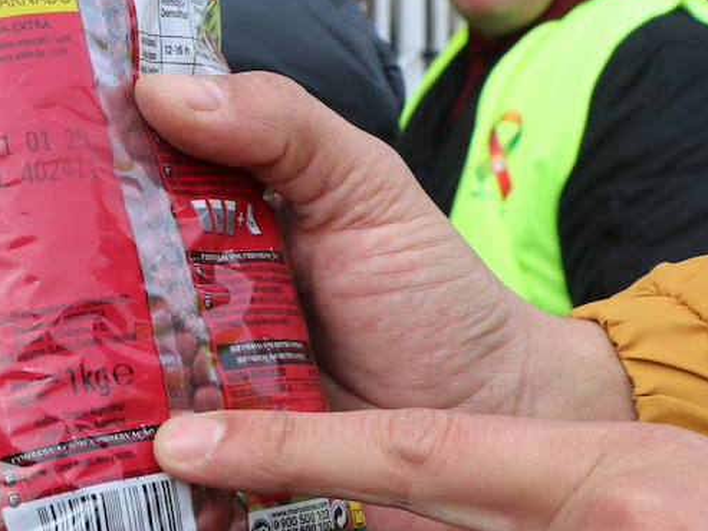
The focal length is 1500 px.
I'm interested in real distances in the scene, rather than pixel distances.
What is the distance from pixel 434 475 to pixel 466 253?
0.36 m

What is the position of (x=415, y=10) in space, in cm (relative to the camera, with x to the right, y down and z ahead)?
(37, -154, 917)

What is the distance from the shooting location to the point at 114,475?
2.94ft

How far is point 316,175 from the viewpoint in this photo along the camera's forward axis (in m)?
1.15

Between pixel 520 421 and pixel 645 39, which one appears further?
pixel 645 39

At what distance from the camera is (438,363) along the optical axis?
128cm

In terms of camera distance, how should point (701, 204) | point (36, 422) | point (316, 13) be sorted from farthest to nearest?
point (701, 204)
point (316, 13)
point (36, 422)

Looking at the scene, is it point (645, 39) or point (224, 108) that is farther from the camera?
point (645, 39)

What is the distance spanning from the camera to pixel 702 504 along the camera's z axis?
2.85ft

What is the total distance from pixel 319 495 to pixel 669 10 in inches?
77.7

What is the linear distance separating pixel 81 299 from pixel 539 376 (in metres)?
0.53

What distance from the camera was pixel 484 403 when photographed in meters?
1.30

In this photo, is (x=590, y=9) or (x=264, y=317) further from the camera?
(x=590, y=9)

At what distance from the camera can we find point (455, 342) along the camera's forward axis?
4.19 feet

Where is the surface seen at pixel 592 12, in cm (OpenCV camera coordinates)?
(44, -47, 285)

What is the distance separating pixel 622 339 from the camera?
1342 millimetres

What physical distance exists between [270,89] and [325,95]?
60 cm

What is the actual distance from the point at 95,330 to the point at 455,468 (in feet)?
0.78

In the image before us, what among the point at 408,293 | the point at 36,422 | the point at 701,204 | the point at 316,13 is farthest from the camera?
the point at 701,204

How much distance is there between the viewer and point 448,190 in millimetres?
2976

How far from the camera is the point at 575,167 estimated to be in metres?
2.68

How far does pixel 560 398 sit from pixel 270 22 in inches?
22.1

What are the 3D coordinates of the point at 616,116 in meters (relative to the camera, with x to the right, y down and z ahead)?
(0.44, -0.26, 2.65)
